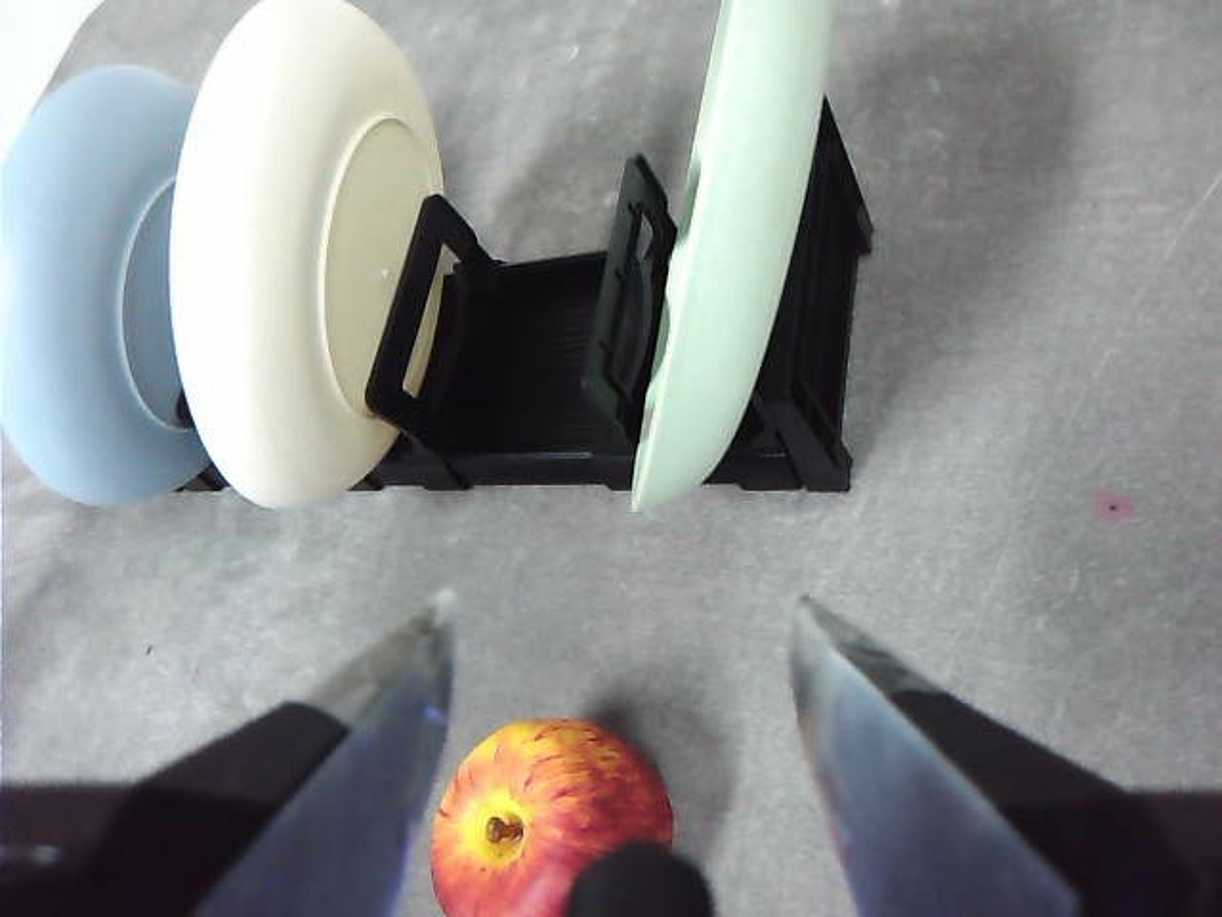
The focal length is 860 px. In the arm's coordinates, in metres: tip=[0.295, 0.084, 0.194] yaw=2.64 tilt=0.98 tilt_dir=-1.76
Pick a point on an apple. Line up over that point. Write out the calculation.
Apple: at (548, 793)
Where the gripper would land: (851, 804)
Offset right in the picture ≈ -0.076 m
Offset up in the picture ≈ -0.002 m
Picture right, in the arm's axes = (cos(yaw), sin(yaw)) = (cos(2.64), sin(2.64)) = (-0.877, 0.481)
Picture up, in the arm's axes = (-sin(yaw), cos(yaw)) = (-0.481, -0.877)
Move = offset right · picture right + offset up · picture up = -0.076 · (-0.877, 0.481) + (-0.002) · (-0.481, -0.877) = (0.068, -0.035) m
New position = tip + move = (0.295, 0.084) + (0.068, -0.035) = (0.363, 0.049) m
Length of the move = √(0.068² + (-0.035)²) = 0.076 m
Already lined up (within 0.02 m)? 0.076 ≥ 0.02, so no
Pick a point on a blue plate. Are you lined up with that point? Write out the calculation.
Blue plate: at (96, 428)
Where the gripper would land: (851, 804)
Offset right in the picture ≈ -0.236 m
Offset up in the picture ≈ 0.124 m
Picture right, in the arm's axes = (cos(yaw), sin(yaw)) = (cos(2.64), sin(2.64)) = (-0.877, 0.481)
Picture up, in the arm's axes = (-sin(yaw), cos(yaw)) = (-0.481, -0.877)
Move = offset right · picture right + offset up · picture up = -0.236 · (-0.877, 0.481) + 0.124 · (-0.481, -0.877) = (0.147, -0.222) m
New position = tip + move = (0.295, 0.084) + (0.147, -0.222) = (0.442, -0.138) m
Length of the move = √(0.147² + (-0.222)²) = 0.266 m
Lined up (within 0.02 m)? 0.266 ≥ 0.02, so no
